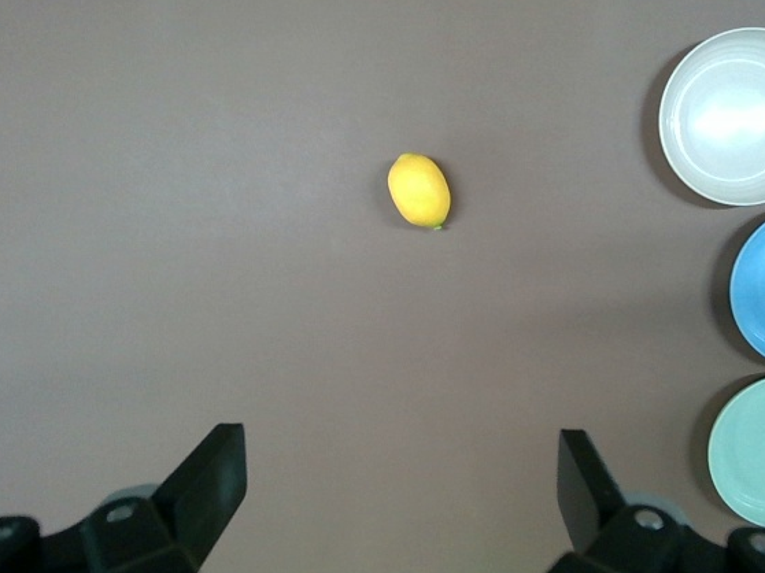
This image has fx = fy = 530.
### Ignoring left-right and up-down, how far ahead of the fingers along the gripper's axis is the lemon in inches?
approx. 16.6 in

